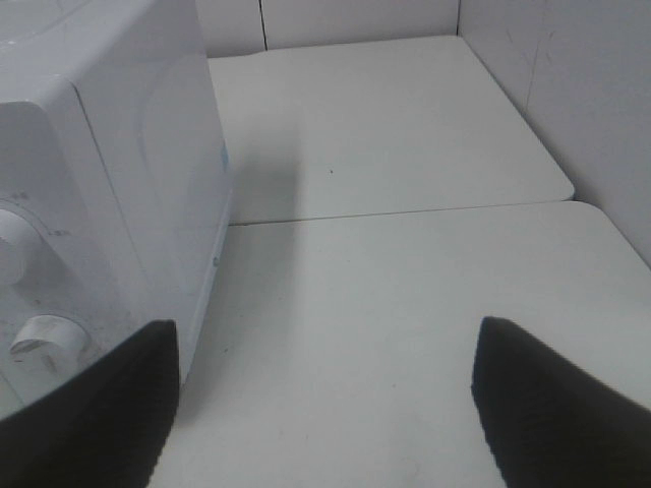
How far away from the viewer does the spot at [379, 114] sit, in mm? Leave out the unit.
793
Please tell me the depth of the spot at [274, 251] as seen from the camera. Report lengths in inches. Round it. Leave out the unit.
21
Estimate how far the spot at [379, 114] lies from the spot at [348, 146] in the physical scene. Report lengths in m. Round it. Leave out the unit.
0.12
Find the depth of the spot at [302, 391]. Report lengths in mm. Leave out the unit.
387
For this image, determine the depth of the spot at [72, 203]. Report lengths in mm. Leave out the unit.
246
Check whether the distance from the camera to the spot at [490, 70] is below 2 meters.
Yes.
